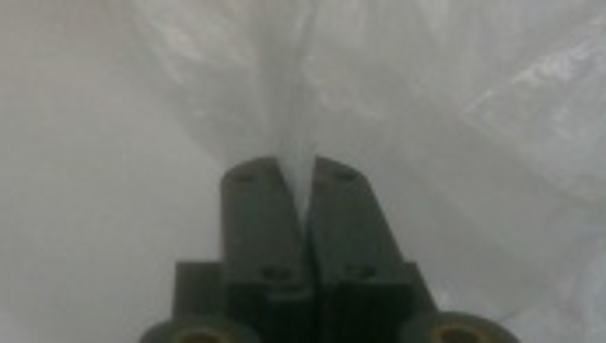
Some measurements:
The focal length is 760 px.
**Question:** Depth of the surface at x=29, y=218 from the viewer? Roughly is fine. Write numbers in words.
**Answer:** Twenty-one centimetres.

**Question:** does the camera sit more than 6 centimetres from the surface at x=373, y=267
**Answer:** Yes.

**Question:** Could you tell me how far apart the surface at x=29, y=218 and the surface at x=155, y=313 really are? Roughly is fine. Write numbers in words.
**Answer:** Five centimetres.

**Question:** What is the distance between the camera and the surface at x=187, y=173? Roughly is fine. Write numbers in words.
**Answer:** Twenty-three centimetres.

**Question:** Depth to the surface at x=155, y=313, please. Roughly is fine. Write numbers in words.
**Answer:** Twenty centimetres.

**Question:** From the camera's point of view, how much farther is the surface at x=22, y=8 than the surface at x=225, y=302? Roughly is fine. Write numbers in words.
**Answer:** Seventeen centimetres.

